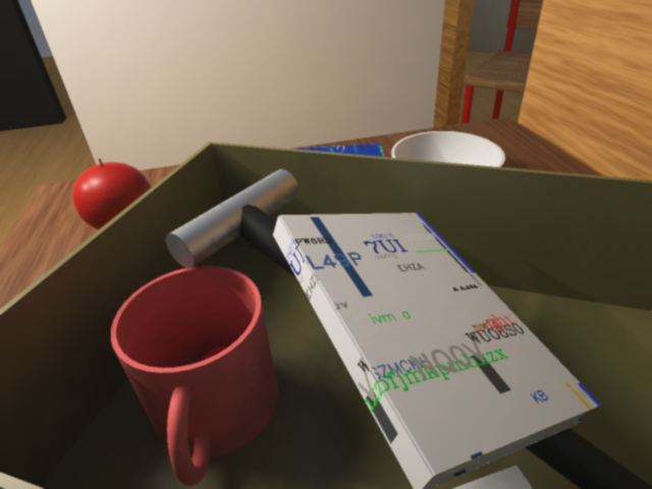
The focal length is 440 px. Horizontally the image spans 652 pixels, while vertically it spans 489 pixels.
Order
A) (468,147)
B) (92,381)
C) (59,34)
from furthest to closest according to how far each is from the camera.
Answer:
(59,34)
(468,147)
(92,381)

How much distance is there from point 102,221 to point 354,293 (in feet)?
1.131

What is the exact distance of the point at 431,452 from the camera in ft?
0.613

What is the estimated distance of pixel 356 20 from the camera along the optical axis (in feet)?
2.884

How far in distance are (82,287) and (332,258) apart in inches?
6.50

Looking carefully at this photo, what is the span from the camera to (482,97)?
2.677 meters

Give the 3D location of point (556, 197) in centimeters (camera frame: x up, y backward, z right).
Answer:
(3.6, -33.9, 17.7)

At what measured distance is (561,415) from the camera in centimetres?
22.6

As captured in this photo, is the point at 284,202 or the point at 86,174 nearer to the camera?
the point at 284,202

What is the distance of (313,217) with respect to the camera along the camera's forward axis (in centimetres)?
30.7

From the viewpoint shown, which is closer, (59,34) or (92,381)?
(92,381)

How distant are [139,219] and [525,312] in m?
0.323

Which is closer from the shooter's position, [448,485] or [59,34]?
[448,485]

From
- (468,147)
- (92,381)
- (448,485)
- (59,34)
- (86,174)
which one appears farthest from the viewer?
(59,34)

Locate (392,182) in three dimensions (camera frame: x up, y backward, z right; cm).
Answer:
(5.2, -37.6, 5.7)

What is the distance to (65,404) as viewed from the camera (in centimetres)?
29.0

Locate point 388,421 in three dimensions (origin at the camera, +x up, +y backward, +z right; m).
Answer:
(-0.081, -0.203, 0.029)

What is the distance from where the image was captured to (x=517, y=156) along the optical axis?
619mm

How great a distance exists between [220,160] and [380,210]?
157mm

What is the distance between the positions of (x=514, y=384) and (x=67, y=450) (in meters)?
0.288

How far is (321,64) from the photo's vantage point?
91.2cm

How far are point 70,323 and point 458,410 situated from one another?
24.1cm

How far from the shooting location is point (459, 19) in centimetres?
147.3
